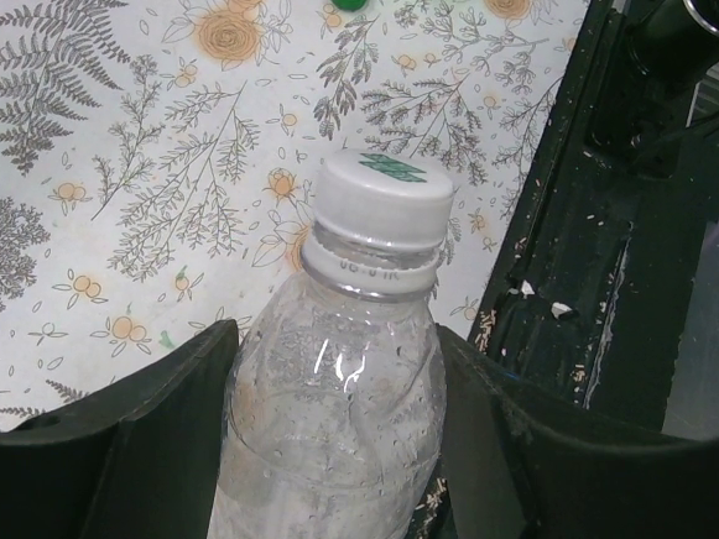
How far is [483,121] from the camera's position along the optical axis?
0.358 m

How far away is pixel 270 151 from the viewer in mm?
323

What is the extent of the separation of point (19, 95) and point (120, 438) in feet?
1.073

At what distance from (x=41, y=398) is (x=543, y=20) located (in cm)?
44.2

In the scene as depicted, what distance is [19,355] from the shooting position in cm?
26.6

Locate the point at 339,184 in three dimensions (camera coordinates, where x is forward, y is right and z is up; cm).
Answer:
(9.7, -0.4, 1.7)

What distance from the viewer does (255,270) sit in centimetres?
30.2

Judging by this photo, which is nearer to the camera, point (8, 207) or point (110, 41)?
point (8, 207)

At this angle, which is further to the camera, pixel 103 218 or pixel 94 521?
pixel 103 218

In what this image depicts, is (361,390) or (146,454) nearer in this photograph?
(146,454)

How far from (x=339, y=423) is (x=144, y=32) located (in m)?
0.331

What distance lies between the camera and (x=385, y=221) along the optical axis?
96mm

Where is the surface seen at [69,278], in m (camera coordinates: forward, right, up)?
(0.281, -0.173, -0.006)

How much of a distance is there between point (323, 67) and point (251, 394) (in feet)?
0.956

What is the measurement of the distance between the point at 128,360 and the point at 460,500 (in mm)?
228

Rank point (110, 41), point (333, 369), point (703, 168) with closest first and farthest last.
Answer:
point (333, 369) < point (110, 41) < point (703, 168)

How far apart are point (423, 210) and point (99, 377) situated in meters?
0.250

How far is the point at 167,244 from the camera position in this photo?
11.67 inches

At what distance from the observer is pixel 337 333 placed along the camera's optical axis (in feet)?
0.351

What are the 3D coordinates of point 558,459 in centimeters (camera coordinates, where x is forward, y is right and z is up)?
(6.4, 2.6, -2.5)

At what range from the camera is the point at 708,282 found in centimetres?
35.8

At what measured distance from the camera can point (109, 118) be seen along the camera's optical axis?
1.015ft

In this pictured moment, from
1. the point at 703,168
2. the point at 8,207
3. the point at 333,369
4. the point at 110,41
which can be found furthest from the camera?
the point at 703,168
